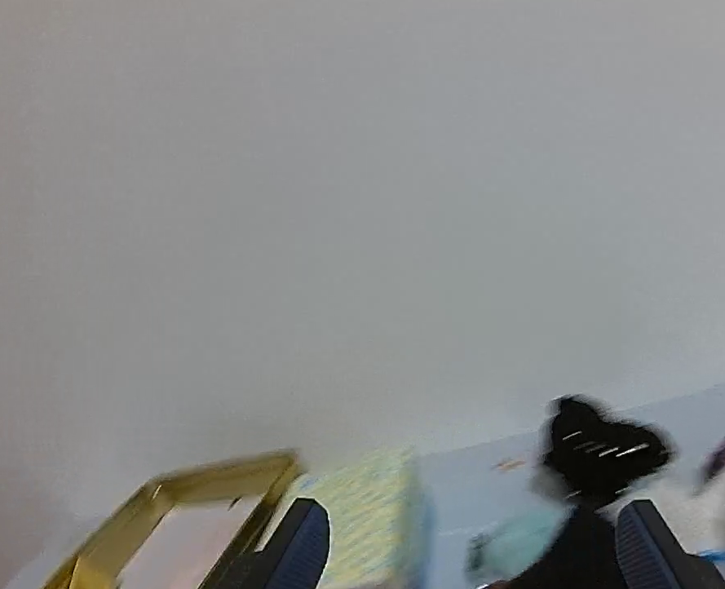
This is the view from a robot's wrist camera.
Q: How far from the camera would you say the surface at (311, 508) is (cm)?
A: It's 10.7 cm away.
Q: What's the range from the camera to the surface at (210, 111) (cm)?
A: Estimated at 37.3 cm.
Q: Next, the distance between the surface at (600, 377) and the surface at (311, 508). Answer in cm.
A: Looks like 30.5 cm.
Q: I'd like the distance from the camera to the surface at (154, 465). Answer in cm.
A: Approximately 49.1 cm.
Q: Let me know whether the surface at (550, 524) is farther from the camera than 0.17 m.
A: Yes.
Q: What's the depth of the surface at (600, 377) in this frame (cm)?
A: Roughly 34.5 cm from the viewpoint.
